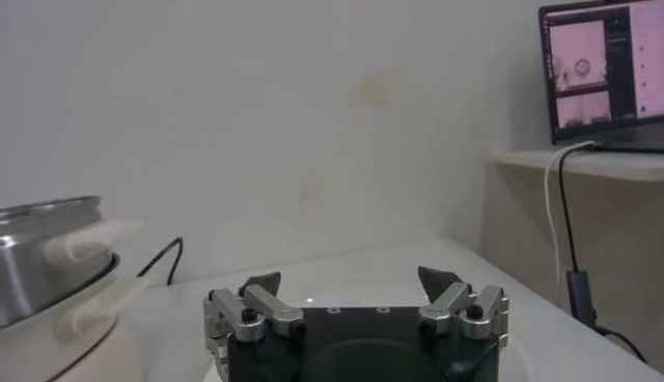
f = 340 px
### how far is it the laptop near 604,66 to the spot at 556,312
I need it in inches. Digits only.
19.6

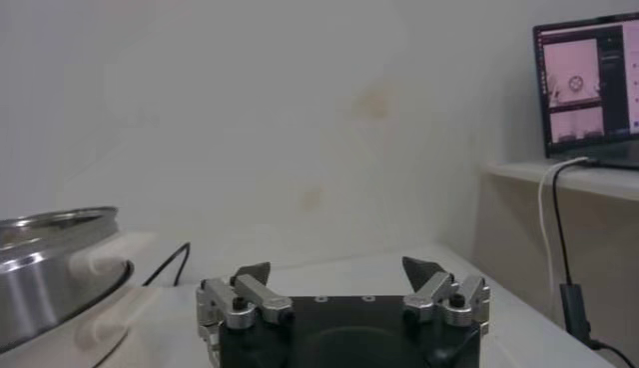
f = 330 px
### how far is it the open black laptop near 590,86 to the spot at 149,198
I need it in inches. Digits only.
35.4

